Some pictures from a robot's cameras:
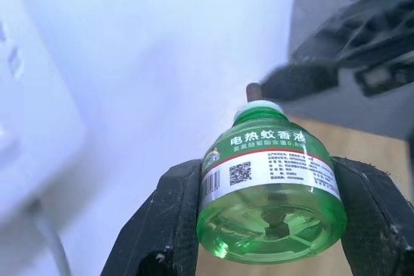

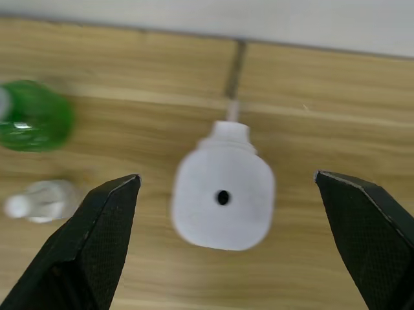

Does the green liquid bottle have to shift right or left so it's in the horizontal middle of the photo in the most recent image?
Right.

